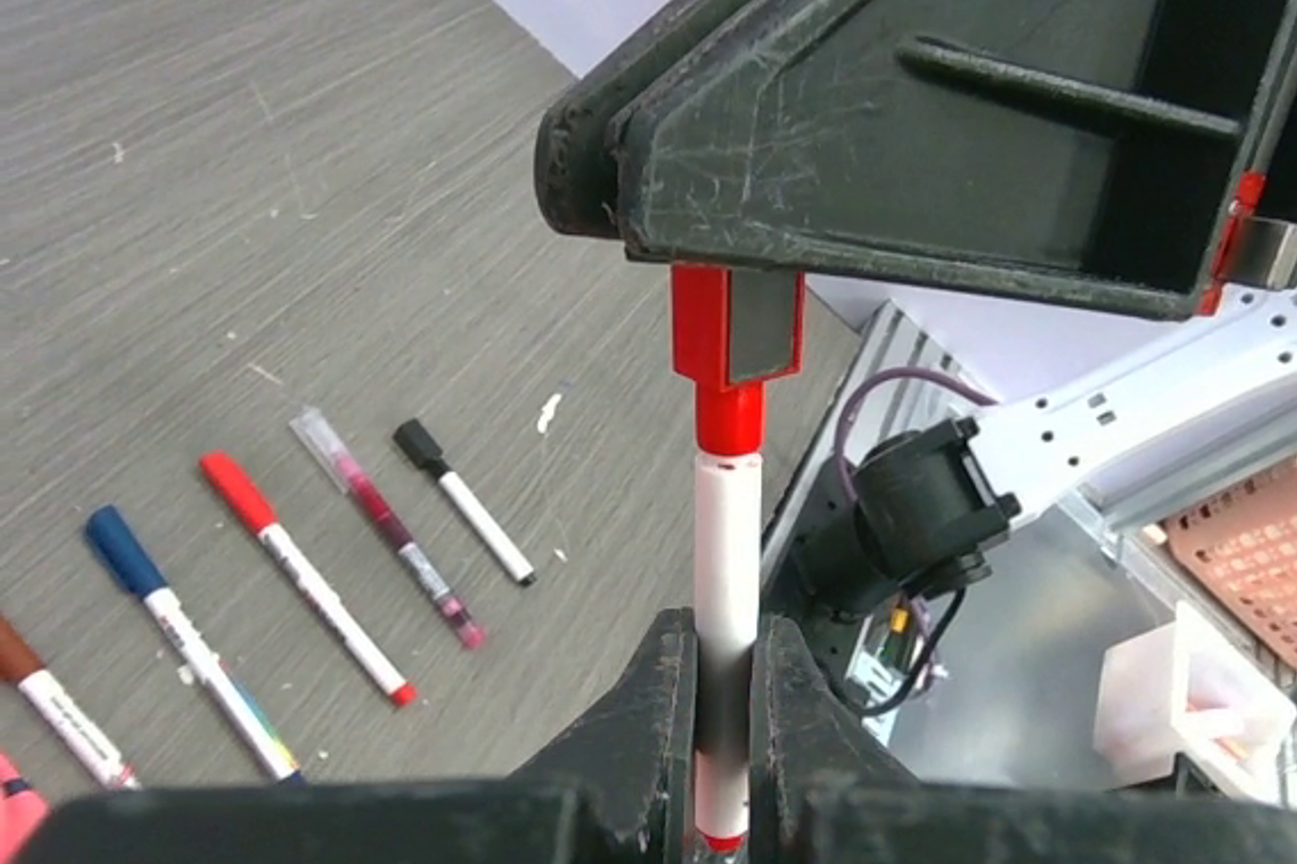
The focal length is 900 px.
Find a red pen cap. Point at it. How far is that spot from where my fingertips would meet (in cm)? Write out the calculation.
Where the fingertips would meet: pixel (717, 632), depth ≈ 14.9 cm
Red pen cap: pixel (224, 475), depth ≈ 39.4 cm
Forward = object depth - fingertip depth = 39.4 - 14.9 = 24.5 cm
Right of the fingertips ≈ -22.3 cm
Down from the fingertips ≈ -4.1 cm
Total distance = √(forward² + right² + down²) = √(24.5² + (-22.3)² + (-4.1)²) = 33.4 cm
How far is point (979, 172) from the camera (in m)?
0.11
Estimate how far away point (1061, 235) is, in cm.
11.9
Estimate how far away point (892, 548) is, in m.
0.48
